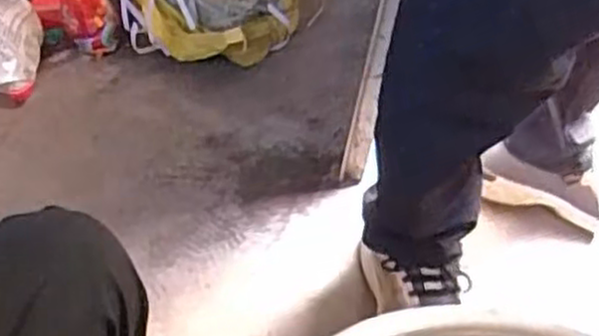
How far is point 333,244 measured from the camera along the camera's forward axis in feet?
3.498

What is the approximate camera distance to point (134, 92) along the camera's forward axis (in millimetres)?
1255

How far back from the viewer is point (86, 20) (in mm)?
1239

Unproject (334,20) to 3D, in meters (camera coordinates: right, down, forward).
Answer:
(0.064, -0.276, 1.387)

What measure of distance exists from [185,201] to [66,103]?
284 mm

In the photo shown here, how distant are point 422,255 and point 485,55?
268mm

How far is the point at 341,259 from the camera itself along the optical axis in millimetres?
1050

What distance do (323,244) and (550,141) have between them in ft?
1.088

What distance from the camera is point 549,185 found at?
3.702ft

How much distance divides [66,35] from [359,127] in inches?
21.09

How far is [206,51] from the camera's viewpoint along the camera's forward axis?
4.134 ft

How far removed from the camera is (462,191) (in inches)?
34.50

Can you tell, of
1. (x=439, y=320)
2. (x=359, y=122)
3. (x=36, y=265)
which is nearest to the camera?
(x=36, y=265)

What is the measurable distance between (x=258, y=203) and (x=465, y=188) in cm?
34.4

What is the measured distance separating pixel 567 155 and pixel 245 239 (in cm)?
45.2

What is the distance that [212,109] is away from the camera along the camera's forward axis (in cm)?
122.7

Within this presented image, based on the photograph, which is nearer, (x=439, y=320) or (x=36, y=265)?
(x=36, y=265)

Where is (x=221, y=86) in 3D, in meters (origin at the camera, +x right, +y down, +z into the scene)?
(-0.135, -0.140, 1.273)

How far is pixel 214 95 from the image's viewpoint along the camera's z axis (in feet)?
4.110

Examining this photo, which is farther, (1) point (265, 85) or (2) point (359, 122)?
(1) point (265, 85)

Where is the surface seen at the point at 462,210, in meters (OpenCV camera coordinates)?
(0.180, 0.045, 0.890)

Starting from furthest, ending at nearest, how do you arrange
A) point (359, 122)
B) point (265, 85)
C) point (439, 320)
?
point (265, 85) > point (359, 122) > point (439, 320)

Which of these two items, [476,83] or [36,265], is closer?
[36,265]
